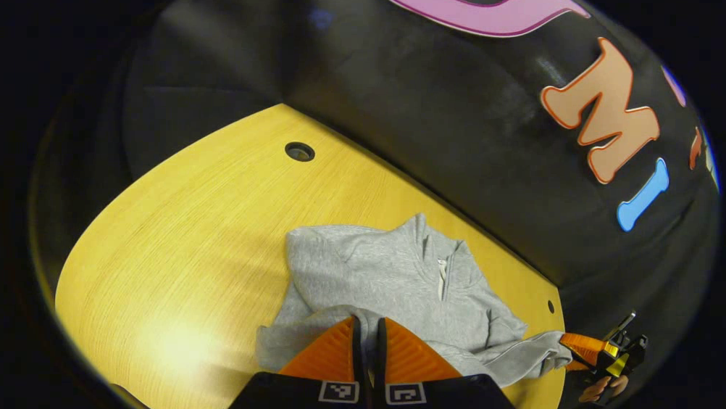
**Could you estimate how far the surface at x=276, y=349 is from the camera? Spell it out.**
fifteen centimetres

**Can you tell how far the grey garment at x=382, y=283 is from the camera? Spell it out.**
twenty-six centimetres

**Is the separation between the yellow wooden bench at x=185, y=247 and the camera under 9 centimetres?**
no

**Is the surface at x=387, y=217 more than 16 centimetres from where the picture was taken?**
yes

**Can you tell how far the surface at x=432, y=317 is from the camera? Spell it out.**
twenty-six centimetres

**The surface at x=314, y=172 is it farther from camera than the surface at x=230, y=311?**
yes

